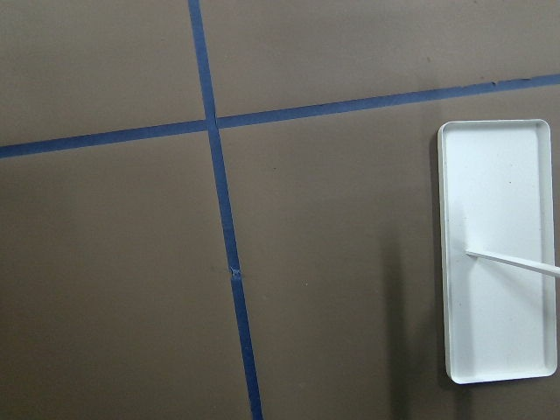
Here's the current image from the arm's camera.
How far does the camera sit from the spot at x=453, y=99?
Answer:
Estimated at 377 mm.
I need to know if the spot at x=102, y=73 is closer than 500 mm to the camera. Return a boolean.
Answer:
true
What's the depth of the spot at x=253, y=160 in this frame?
Answer:
Looks like 363 mm.
How far does the camera sit from the spot at x=422, y=92?
Answer:
Around 375 mm.
